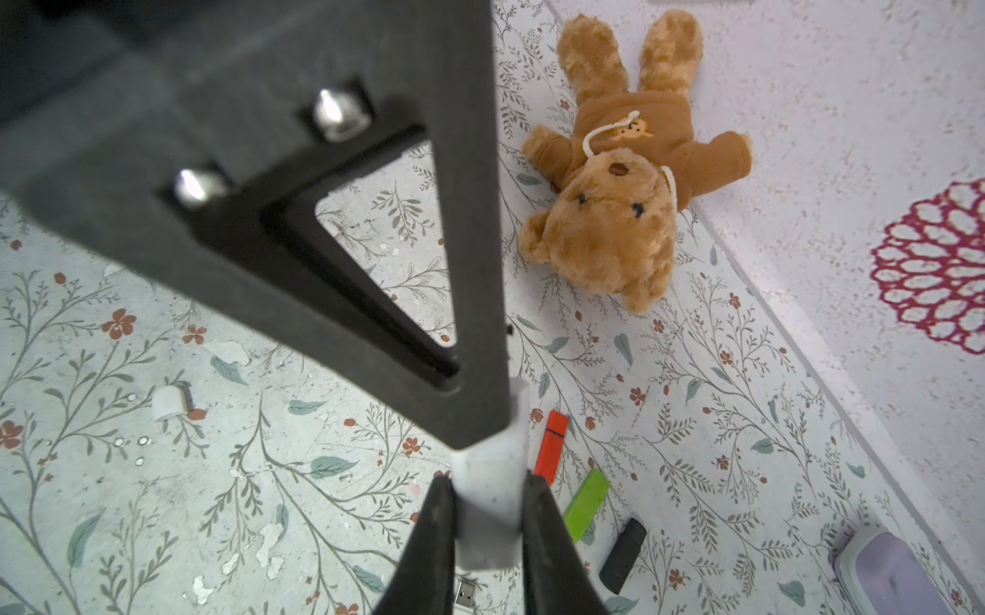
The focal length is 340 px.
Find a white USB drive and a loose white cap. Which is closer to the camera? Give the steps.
White USB drive: pixel (487, 511), depth ≈ 9.1 cm
Loose white cap: pixel (169, 404), depth ≈ 23.1 cm
Depths: 9.1 < 23.1
Closer to the camera: white USB drive
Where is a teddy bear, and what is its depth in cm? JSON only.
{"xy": [612, 212], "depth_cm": 28.9}
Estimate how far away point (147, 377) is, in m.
0.238
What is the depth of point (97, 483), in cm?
21.5
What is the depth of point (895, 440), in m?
0.425
